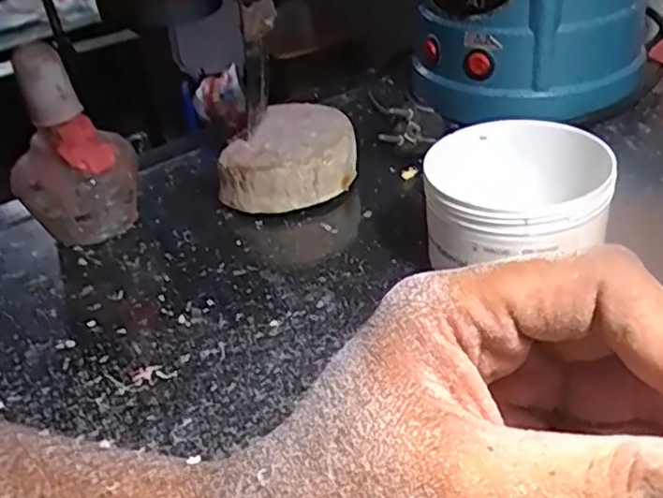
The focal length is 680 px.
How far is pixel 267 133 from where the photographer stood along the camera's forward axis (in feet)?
1.475

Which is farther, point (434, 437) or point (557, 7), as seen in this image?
point (557, 7)

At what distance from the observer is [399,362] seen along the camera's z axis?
0.529ft

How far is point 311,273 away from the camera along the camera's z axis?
39.0cm

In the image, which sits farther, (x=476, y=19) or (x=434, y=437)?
(x=476, y=19)

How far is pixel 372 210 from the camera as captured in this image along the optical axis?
0.434 meters

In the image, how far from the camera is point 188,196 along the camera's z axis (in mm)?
467

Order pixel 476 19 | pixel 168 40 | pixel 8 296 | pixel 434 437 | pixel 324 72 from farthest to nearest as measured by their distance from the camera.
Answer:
pixel 324 72 > pixel 168 40 > pixel 476 19 > pixel 8 296 > pixel 434 437

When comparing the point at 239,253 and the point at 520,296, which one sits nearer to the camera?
the point at 520,296

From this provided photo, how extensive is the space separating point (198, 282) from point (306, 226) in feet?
0.258

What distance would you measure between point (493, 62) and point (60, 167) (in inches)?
11.34

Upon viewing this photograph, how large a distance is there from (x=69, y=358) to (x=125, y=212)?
12.1cm

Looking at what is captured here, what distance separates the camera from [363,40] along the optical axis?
0.920m

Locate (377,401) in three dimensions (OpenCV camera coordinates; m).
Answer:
(0.011, 0.036, 0.160)

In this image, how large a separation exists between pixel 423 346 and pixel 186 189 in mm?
346

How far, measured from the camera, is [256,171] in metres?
0.414

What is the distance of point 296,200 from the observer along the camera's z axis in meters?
0.427

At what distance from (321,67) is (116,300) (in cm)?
59.9

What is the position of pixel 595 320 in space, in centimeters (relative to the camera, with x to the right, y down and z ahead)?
(6.1, 1.6, 15.6)

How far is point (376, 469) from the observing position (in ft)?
0.501

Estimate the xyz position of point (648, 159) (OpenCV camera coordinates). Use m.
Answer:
(0.203, -0.057, 0.436)

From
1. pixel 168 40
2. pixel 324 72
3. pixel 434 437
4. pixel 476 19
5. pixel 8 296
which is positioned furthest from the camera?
pixel 324 72

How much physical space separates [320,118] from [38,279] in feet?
0.678
